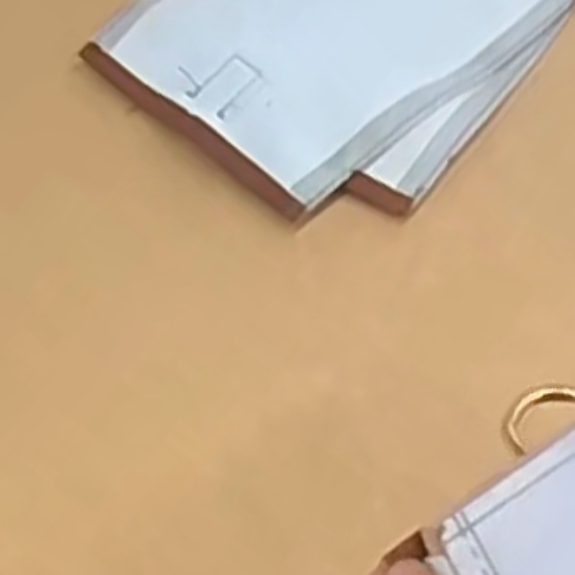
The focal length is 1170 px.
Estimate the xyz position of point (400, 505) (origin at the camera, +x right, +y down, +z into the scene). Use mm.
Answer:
(37, 70, 376)

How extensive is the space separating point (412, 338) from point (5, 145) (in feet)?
0.59

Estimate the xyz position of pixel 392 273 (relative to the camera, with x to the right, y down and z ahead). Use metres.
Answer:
(0.038, -0.005, 0.414)

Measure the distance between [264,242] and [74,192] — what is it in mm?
79

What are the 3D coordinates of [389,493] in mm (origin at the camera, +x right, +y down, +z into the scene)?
(33, 67, 379)

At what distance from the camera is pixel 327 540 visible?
0.37 m

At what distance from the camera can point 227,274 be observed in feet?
1.40

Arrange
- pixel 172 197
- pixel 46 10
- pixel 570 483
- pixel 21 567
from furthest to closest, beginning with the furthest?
pixel 46 10, pixel 172 197, pixel 21 567, pixel 570 483

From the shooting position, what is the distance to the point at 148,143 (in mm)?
457

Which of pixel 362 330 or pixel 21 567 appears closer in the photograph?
pixel 21 567

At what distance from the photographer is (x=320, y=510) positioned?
0.38m

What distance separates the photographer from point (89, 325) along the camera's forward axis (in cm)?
42.4

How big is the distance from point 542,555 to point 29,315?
0.24 metres

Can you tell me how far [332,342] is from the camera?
1.336 feet

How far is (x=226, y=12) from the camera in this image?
46.6cm

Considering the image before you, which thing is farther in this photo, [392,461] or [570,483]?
[392,461]

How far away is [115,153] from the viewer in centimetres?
45.7

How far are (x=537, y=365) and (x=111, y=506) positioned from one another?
0.487 ft

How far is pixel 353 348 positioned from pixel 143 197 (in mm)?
105

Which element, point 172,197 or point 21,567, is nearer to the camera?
point 21,567

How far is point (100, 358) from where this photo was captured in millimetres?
416

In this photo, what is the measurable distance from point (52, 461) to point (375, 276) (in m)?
0.13

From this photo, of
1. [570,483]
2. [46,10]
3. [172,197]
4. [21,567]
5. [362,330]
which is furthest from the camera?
[46,10]
